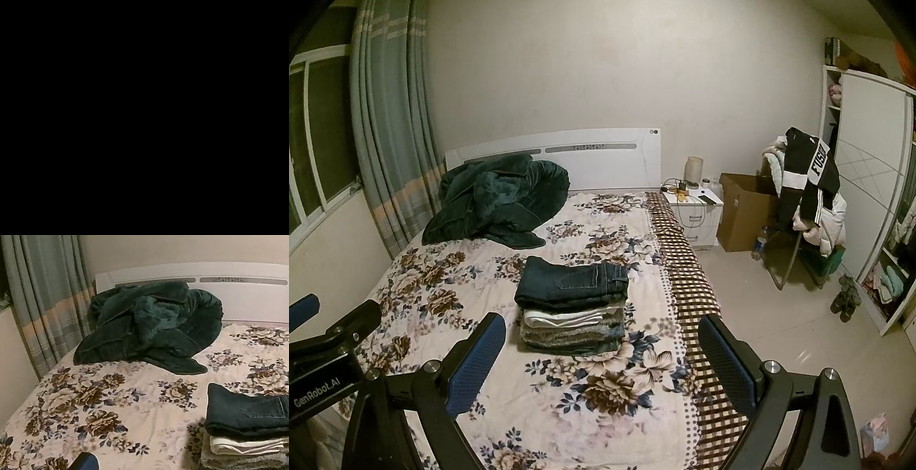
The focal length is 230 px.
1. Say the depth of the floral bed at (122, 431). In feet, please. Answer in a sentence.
The depth of the floral bed at (122, 431) is 3.1 feet.
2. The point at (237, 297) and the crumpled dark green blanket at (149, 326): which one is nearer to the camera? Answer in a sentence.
Out of the point at (237, 297) and the crumpled dark green blanket at (149, 326), closest to the camera is the crumpled dark green blanket at (149, 326).
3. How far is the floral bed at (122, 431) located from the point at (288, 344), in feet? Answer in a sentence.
The real-world distance between the floral bed at (122, 431) and the point at (288, 344) is approximately 4.0 feet.
